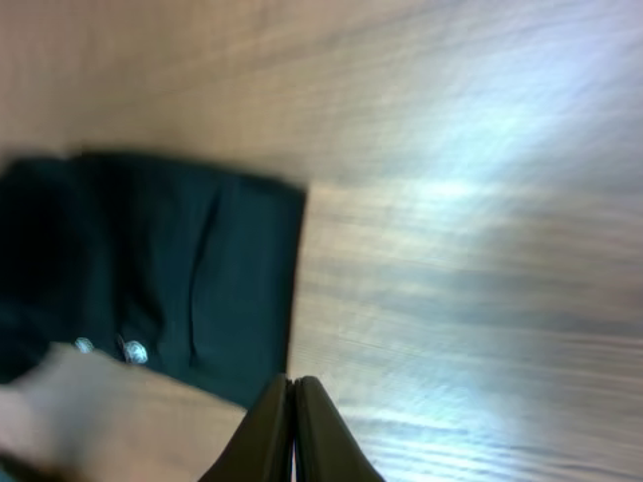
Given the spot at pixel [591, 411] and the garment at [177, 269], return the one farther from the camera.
garment at [177, 269]
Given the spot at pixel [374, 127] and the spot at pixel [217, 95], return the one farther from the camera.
spot at pixel [217, 95]
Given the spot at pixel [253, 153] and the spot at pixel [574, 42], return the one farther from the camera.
spot at pixel [253, 153]
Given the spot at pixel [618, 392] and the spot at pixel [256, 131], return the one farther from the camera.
spot at pixel [256, 131]
